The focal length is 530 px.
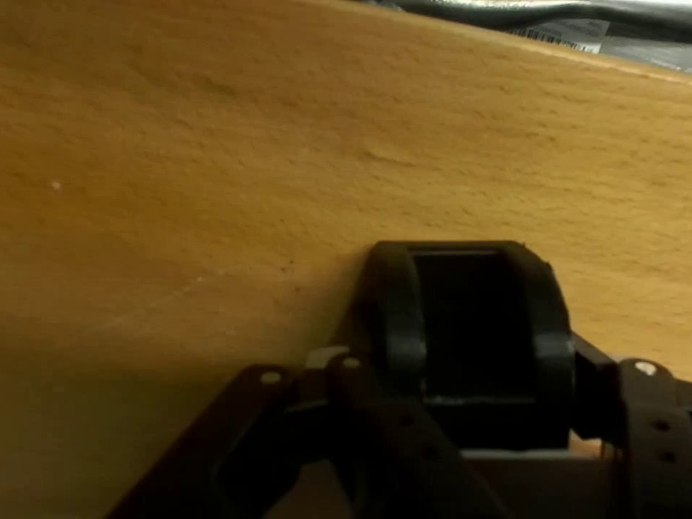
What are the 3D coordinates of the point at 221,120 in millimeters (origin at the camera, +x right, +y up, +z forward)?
(-37, 42, 158)

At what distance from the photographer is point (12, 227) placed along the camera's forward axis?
17.2cm

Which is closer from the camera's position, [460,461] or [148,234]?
[460,461]

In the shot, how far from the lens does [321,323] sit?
0.560 ft

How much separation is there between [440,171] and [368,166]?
0.070 ft

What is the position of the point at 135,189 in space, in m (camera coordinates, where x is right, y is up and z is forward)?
(-0.065, 0.022, 0.166)

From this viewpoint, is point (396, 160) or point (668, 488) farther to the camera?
point (396, 160)

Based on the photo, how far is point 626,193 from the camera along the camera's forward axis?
0.153m

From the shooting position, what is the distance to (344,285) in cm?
16.7

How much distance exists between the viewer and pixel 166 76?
0.157 m

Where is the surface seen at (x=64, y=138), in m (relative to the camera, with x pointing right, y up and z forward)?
(-0.086, 0.037, 0.164)

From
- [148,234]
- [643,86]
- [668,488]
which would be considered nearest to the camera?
[668,488]

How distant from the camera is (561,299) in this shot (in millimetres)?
132

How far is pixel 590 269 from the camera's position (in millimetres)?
159

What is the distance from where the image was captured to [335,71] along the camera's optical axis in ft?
0.498

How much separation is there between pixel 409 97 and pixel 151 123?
0.253ft

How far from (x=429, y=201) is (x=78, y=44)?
11.3cm

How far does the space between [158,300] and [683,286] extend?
0.164m

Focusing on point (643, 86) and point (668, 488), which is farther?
point (643, 86)

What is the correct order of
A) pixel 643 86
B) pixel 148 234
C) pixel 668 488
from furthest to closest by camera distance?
1. pixel 148 234
2. pixel 643 86
3. pixel 668 488

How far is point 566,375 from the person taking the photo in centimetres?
12.5

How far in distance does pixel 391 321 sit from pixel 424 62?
0.074 m

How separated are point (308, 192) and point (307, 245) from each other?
0.016 metres
